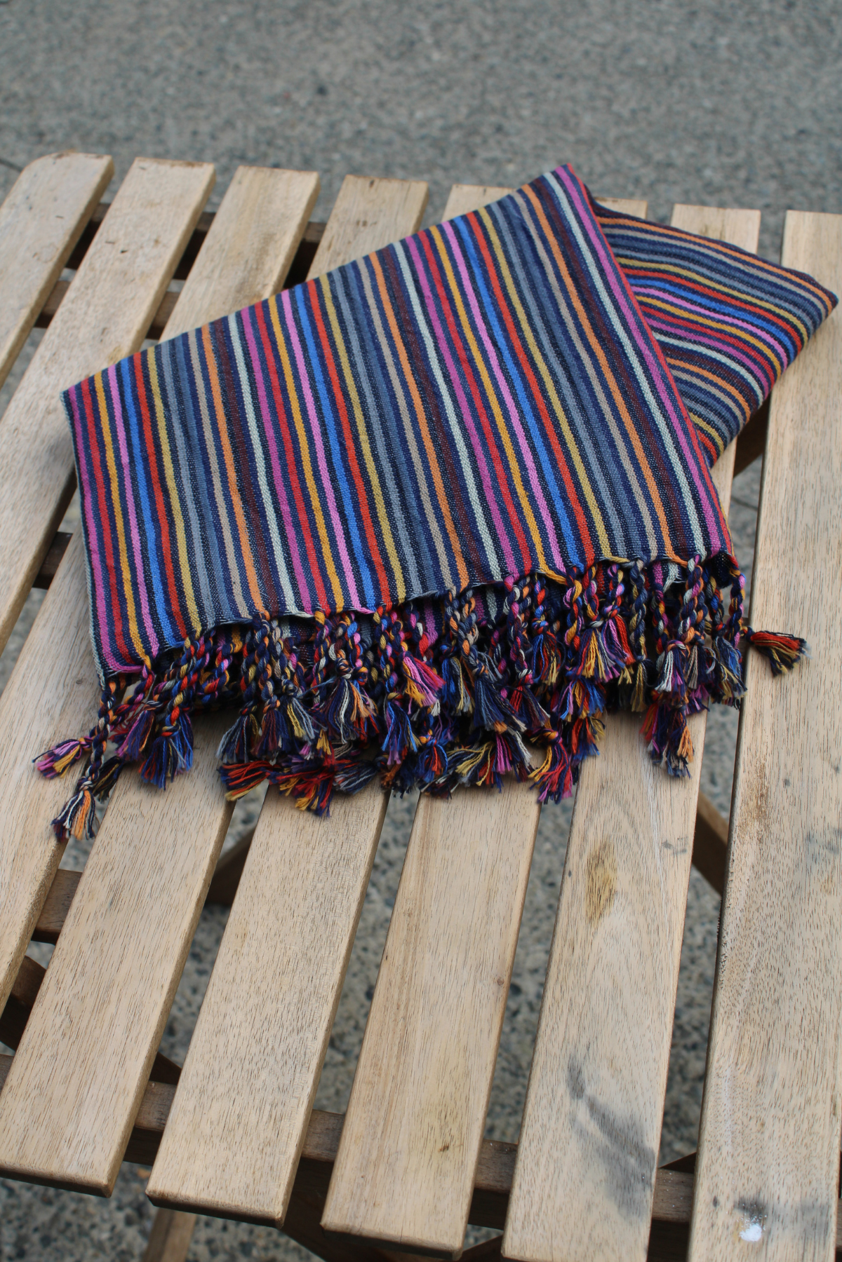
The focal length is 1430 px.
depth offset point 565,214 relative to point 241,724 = 13.2 cm
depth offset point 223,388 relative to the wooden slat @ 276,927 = 12.3 cm
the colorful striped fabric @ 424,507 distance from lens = 77.4 cm
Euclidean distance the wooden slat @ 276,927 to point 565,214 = 46.9 cm
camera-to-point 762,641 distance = 77.0 cm
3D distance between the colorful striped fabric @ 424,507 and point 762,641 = 19.6 cm
